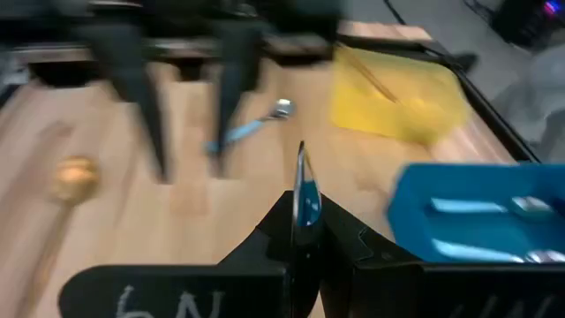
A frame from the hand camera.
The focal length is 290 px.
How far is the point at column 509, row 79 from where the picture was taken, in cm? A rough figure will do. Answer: 230 centimeters
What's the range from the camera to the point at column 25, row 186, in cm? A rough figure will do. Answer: 31 centimeters
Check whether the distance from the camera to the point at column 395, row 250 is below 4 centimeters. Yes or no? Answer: no
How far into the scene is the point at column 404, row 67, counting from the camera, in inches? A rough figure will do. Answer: 19 inches
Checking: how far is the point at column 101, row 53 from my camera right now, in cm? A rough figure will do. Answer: 14 centimeters
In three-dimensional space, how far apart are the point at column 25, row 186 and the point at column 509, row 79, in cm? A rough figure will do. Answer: 299 centimeters
